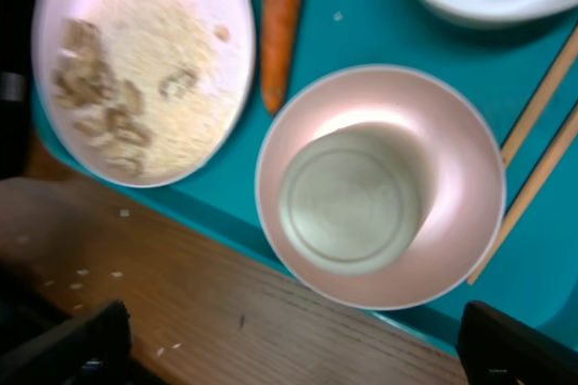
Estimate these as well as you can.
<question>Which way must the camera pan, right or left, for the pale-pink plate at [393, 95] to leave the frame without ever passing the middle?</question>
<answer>left</answer>
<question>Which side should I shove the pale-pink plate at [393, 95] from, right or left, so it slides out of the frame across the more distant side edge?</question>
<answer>right</answer>
